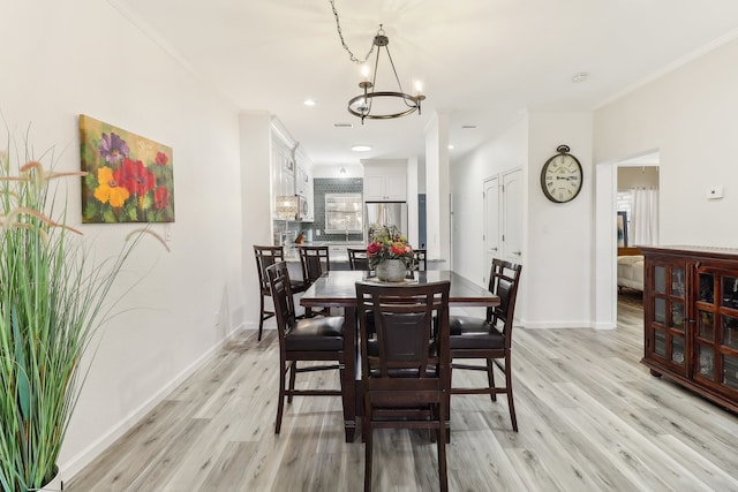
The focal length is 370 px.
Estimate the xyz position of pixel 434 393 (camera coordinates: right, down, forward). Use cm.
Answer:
(32, 72, 182)

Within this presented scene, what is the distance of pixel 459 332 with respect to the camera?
7.76ft

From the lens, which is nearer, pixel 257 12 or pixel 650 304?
pixel 257 12

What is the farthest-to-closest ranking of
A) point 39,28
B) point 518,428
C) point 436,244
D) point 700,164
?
point 436,244
point 700,164
point 518,428
point 39,28

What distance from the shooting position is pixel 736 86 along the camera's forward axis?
2.77 m

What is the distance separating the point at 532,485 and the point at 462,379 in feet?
4.30

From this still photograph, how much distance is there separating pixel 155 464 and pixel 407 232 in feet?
19.7

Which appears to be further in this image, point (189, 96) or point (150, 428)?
point (189, 96)

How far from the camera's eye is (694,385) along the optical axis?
106 inches

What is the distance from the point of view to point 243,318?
4.59 meters

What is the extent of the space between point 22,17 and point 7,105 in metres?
0.43

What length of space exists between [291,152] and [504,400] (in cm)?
467

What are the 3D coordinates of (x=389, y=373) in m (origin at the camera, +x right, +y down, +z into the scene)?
(0.11, 0.67, 1.95)

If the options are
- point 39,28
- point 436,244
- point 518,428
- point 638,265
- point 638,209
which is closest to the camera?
point 39,28

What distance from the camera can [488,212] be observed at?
6266 millimetres

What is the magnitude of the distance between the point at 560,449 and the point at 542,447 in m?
0.10

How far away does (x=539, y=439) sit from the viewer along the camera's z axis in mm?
2232

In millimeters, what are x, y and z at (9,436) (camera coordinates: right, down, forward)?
(-994, 527, 1033)

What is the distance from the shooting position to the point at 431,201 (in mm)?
4867

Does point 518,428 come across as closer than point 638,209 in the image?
Yes

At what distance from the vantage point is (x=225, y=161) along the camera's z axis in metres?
4.03

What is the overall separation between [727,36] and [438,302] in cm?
311

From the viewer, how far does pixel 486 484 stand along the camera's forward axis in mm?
1852
